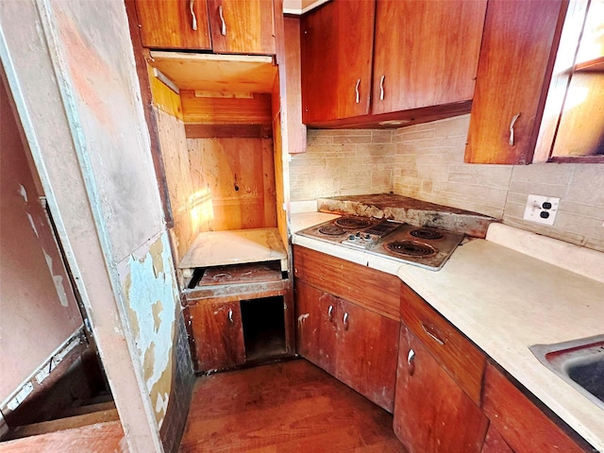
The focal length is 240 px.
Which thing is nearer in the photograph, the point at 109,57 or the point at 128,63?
the point at 109,57

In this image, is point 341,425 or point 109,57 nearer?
point 109,57

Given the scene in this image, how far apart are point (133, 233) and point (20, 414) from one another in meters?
1.01

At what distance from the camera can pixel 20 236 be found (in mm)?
1057

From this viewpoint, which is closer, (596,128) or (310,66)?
(596,128)

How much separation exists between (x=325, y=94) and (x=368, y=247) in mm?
924

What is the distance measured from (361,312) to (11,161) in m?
1.72

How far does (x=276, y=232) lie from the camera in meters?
1.83

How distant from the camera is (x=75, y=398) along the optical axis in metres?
1.30

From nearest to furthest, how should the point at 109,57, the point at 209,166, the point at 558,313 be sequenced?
the point at 558,313 < the point at 109,57 < the point at 209,166

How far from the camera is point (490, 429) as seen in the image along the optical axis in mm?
630

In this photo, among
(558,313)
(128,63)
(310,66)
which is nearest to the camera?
(558,313)

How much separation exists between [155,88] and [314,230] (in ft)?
3.51

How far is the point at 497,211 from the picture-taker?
3.96 ft

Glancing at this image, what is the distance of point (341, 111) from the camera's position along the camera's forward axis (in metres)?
1.34

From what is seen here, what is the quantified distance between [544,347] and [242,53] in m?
1.46

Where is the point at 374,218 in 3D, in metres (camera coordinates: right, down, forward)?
(0.49, -0.05, 1.62)

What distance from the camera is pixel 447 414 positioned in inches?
31.0

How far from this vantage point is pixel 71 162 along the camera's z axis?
2.04ft

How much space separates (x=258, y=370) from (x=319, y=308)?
613mm

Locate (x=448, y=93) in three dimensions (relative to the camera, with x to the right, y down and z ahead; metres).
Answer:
(0.60, -0.54, 0.98)

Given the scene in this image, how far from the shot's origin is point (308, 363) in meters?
1.56

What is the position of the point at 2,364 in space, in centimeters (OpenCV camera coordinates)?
(-123, 57, 98)
